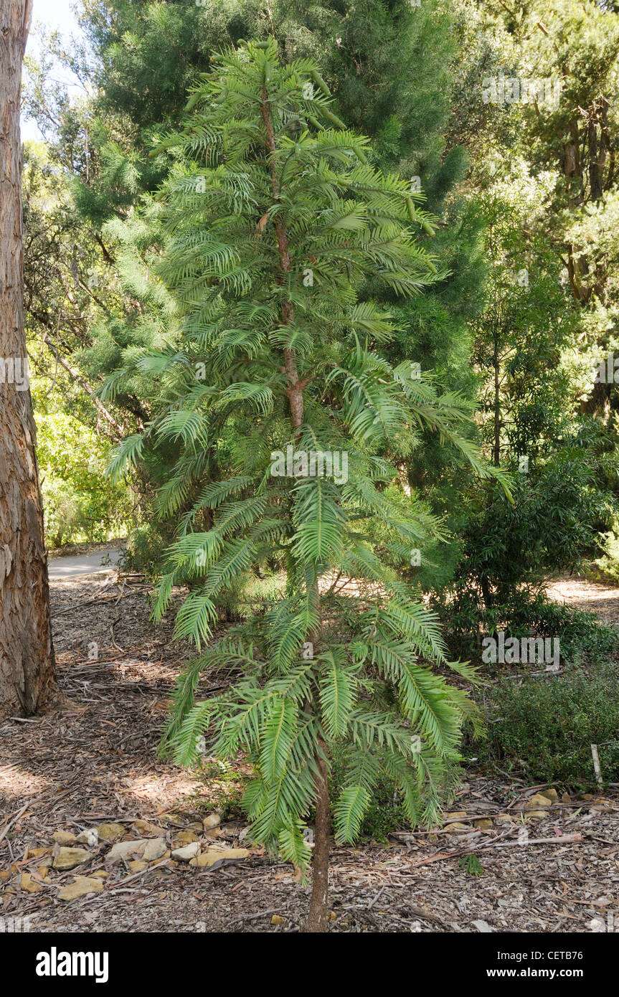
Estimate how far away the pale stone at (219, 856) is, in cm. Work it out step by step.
Edges: (189, 863), (248, 850)
Real span ≈ 29.5 cm
Span in pixels = √((248 − 189)² + (863 − 850)²) = 60 px
Focal length ≈ 740 px
Distance = focal length × real span / span in pixels = 740 × 29.5 / 60 = 363.8 cm
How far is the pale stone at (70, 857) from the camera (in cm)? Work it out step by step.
Edges: (54, 856), (91, 859)
Real span ≈ 18.4 cm
Span in pixels = √((91 − 54)² + (859 − 856)²) = 37 px
Distance = focal length × real span / span in pixels = 740 × 18.4 / 37 = 368.0 cm
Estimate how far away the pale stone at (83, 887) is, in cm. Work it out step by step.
Edges: (57, 894), (103, 881)
Real span ≈ 21.7 cm
Span in pixels = √((103 − 57)² + (894 − 881)²) = 48 px
Distance = focal length × real span / span in pixels = 740 × 21.7 / 48 = 334.5 cm
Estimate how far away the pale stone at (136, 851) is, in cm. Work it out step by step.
Edges: (106, 855), (167, 850)
Real span ≈ 30.6 cm
Span in pixels = √((167 − 106)² + (855 − 850)²) = 61 px
Distance = focal length × real span / span in pixels = 740 × 30.6 / 61 = 371.2 cm
